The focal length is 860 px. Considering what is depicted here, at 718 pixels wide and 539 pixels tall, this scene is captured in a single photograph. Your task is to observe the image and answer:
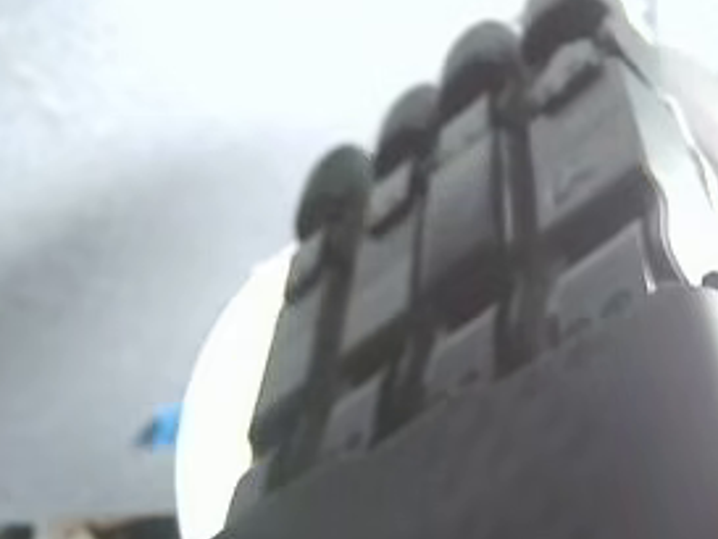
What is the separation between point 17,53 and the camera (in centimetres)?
24.6

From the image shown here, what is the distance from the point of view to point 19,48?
24.5cm

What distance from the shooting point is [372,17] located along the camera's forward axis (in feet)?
1.087

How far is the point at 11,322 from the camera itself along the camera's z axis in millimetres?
359

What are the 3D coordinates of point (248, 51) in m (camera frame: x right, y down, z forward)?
(-0.038, -0.076, 0.304)

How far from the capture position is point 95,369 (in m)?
0.445

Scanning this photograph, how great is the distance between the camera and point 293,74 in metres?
0.330

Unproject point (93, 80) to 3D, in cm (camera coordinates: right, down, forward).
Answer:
(-8.3, -5.9, 27.2)

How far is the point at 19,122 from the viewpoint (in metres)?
0.268

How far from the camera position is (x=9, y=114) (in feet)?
0.861

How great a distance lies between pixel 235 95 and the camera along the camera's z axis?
0.321 meters
